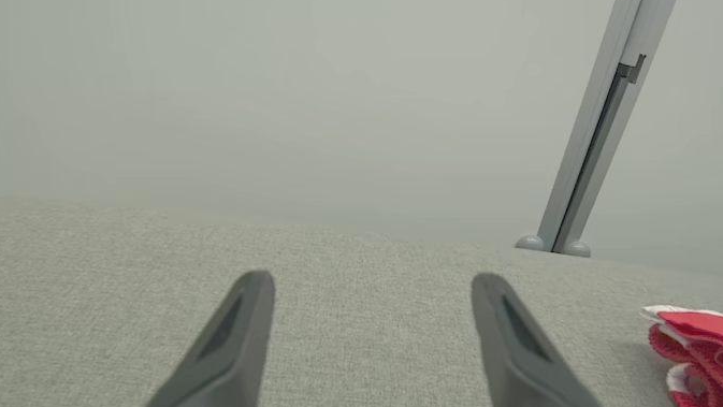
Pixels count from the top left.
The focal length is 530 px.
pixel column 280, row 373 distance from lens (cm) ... 27
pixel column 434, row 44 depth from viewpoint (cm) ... 65
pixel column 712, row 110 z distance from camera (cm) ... 65
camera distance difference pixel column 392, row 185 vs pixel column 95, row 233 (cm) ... 33
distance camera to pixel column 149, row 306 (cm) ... 31
